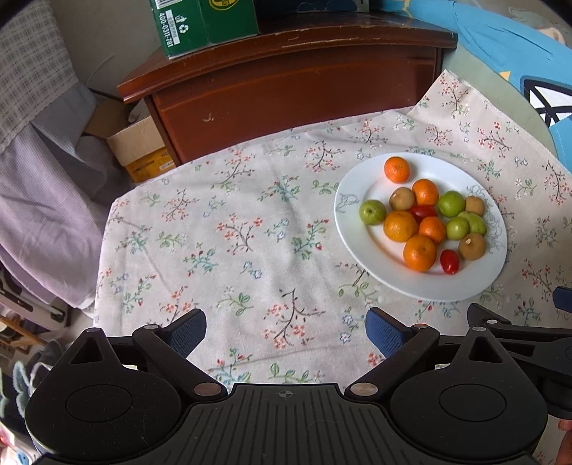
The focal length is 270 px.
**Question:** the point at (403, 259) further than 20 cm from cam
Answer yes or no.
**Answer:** Yes

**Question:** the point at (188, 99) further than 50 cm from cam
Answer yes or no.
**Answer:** No

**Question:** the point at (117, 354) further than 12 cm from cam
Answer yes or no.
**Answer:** No

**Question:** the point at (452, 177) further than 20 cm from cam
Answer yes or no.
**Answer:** Yes

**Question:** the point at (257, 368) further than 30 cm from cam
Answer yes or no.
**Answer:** No

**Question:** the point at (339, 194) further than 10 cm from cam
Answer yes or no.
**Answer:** Yes

